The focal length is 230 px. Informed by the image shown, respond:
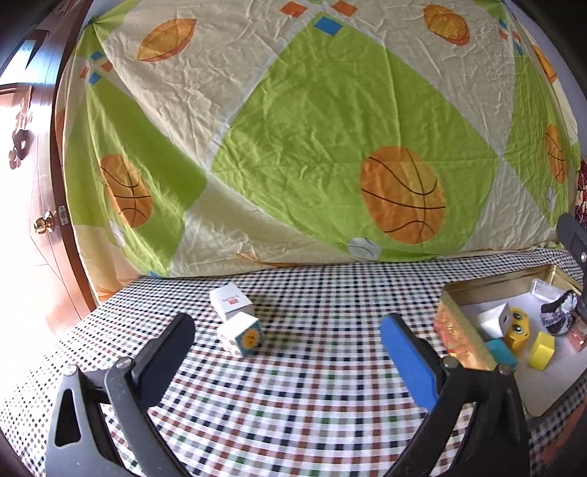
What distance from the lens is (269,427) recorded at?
0.459 feet

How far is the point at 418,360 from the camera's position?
69mm

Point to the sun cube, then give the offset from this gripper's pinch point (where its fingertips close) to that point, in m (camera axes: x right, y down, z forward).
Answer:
[242,334], offset (-0.046, 0.052, 0.089)

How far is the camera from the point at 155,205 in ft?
1.217

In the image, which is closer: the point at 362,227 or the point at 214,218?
the point at 362,227

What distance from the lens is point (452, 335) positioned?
0.171m

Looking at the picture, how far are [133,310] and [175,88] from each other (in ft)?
1.298

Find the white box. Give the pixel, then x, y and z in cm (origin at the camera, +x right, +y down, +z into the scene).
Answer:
(230, 301), at (-7.5, 6.8, 29.0)

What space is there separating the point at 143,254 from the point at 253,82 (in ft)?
1.253

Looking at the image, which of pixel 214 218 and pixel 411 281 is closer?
pixel 411 281

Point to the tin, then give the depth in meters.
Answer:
(455,334), 0.164 meters

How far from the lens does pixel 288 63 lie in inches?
10.04

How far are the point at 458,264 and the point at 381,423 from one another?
0.349 meters

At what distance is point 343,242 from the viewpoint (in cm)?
36.8

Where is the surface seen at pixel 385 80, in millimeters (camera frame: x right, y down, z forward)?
(153, -264, 248)

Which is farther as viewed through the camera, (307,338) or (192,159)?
(192,159)

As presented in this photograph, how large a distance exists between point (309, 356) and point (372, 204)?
235mm

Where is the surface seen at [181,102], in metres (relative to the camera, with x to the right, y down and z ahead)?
(-0.177, -0.249, 0.286)

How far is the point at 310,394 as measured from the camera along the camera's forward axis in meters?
0.169

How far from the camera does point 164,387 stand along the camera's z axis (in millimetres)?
68
